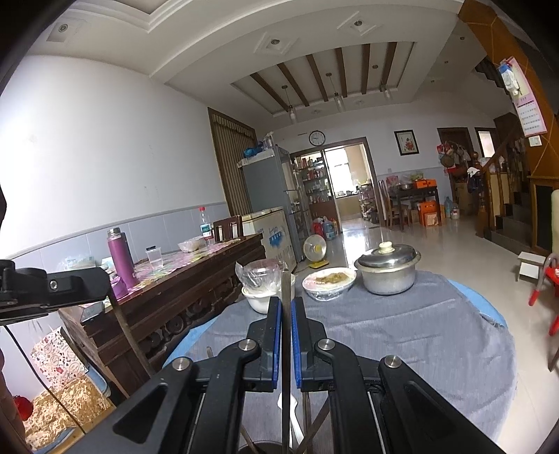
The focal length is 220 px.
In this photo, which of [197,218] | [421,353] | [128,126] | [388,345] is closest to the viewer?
[421,353]

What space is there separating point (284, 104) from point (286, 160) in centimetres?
122.4

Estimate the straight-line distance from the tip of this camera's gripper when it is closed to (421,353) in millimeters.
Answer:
378

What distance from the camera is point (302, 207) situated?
390.7 centimetres

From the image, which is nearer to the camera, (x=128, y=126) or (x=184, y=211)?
(x=128, y=126)

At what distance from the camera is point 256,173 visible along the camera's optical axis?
315.3 cm

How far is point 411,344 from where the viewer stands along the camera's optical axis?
14.15 inches

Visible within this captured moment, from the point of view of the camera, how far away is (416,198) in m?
3.697

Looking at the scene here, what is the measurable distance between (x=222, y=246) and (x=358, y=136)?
4417mm

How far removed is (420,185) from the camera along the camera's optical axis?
3352mm

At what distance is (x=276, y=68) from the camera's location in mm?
2169

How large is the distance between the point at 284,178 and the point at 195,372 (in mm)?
3206

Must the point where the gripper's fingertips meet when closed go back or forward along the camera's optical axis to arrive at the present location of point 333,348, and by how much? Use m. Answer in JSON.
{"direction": "back", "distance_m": 0.052}

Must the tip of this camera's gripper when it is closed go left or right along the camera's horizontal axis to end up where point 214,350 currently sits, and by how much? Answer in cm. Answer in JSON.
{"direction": "left", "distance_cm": 18.7}

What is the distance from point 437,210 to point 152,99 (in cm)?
481.3

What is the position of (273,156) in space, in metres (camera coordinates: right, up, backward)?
(-0.142, 1.337, -3.006)

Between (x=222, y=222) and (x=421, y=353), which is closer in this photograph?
(x=421, y=353)

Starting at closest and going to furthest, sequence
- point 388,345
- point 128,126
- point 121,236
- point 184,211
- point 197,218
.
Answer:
1. point 388,345
2. point 121,236
3. point 128,126
4. point 184,211
5. point 197,218

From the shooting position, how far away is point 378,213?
455.0 cm

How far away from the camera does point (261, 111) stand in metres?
3.411

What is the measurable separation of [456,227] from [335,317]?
3.780 m

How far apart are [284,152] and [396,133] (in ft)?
8.944

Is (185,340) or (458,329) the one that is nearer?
(458,329)

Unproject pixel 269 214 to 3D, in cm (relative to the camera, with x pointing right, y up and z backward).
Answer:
(-15.3, 35.3, -237.7)

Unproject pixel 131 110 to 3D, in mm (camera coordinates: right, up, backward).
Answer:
(-1394, 1252, -1303)

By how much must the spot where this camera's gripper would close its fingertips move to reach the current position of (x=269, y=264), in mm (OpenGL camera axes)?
(-44, -20, -542)

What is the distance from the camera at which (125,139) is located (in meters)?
1.295
